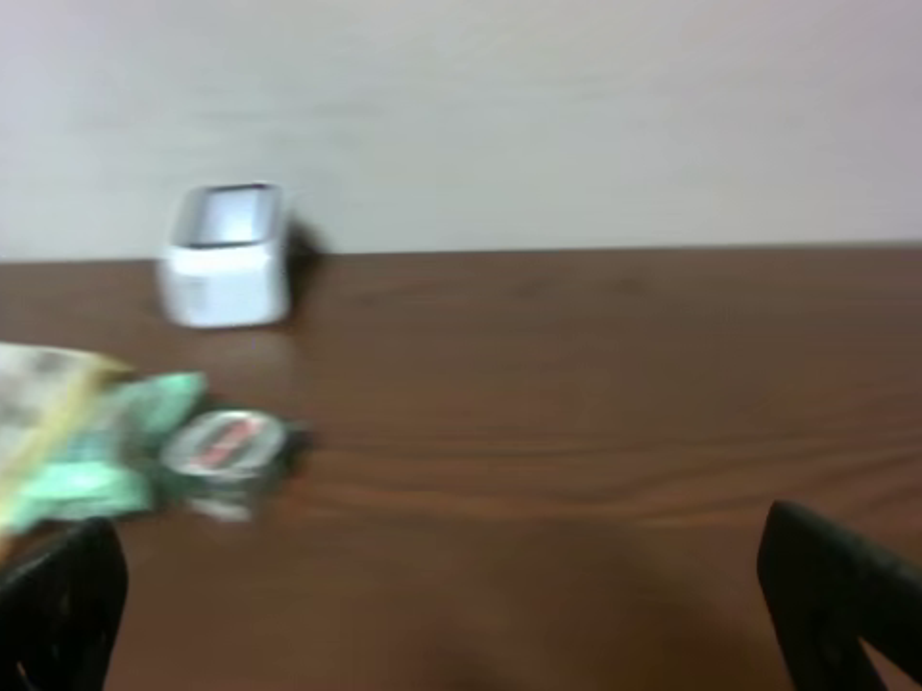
Is the gripper more to the left than the white barcode scanner is? Return a boolean.
False

gripper pushed 20 inches where it points... still short of the white barcode scanner? Return a boolean.
False

